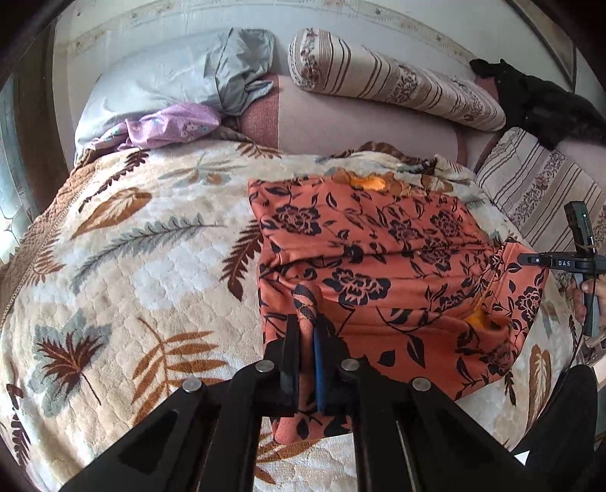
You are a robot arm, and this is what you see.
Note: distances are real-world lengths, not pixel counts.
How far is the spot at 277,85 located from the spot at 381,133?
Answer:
31 centimetres
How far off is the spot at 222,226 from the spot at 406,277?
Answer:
26 centimetres
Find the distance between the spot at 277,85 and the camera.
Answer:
49 centimetres
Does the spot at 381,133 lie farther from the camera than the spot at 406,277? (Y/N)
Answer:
Y
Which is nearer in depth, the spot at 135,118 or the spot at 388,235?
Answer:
the spot at 388,235
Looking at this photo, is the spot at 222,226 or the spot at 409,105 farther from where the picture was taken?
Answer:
the spot at 409,105
